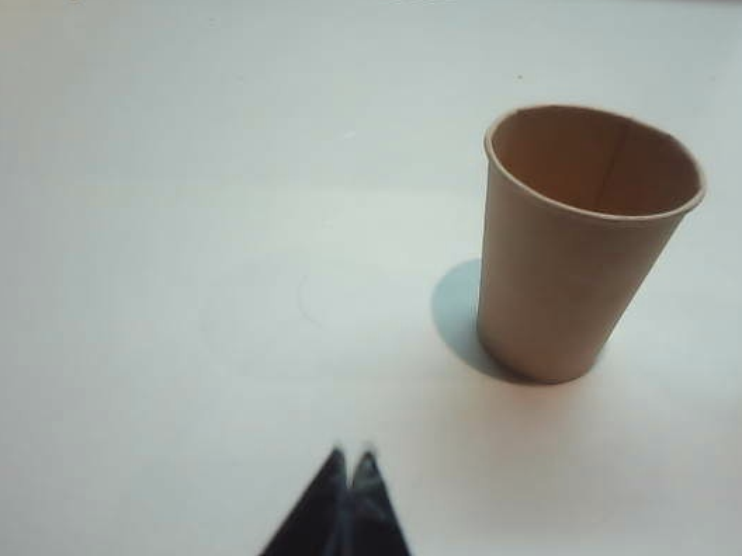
<question>Looking down from my wrist, is the tan cup at (592, 187) off to my left? True or false?</question>
<answer>False</answer>
<question>how far in front of the tool tip is the tan cup at (592, 187), along the approach
I need it in centimeters. Digits only.</question>
<answer>17.1</answer>
